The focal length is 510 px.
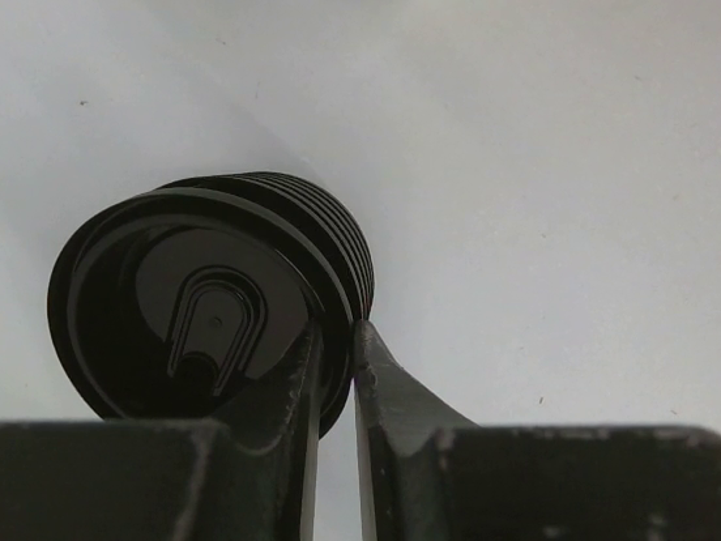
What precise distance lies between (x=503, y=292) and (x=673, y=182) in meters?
0.080

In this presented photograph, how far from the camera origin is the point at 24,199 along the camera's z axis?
0.239 m

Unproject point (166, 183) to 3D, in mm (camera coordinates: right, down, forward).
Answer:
(-89, -40, 231)

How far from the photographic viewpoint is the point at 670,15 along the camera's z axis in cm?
20.1

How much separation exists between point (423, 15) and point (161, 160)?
13.0 cm

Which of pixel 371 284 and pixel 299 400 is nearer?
pixel 299 400

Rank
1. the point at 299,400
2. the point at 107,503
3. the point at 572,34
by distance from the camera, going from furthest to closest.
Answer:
the point at 572,34
the point at 299,400
the point at 107,503

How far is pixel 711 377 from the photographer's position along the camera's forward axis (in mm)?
218

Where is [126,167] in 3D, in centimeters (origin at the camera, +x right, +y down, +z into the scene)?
(-10.8, -4.7, 23.2)

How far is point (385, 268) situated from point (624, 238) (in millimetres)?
100

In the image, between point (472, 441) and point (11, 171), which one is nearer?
point (472, 441)

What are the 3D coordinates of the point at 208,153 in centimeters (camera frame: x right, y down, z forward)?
(-6.8, -5.2, 22.7)

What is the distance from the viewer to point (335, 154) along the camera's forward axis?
22.1 cm

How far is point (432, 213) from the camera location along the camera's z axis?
0.220 metres

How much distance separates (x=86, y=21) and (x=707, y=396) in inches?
12.50

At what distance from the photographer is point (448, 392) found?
0.755 ft

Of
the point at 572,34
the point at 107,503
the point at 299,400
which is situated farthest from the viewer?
the point at 572,34

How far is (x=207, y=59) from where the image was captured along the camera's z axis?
0.726ft

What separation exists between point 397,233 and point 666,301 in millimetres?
116

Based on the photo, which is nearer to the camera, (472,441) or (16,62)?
(472,441)

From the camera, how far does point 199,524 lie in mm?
35

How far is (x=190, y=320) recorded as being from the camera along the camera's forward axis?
15.3 cm

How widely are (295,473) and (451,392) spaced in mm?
174
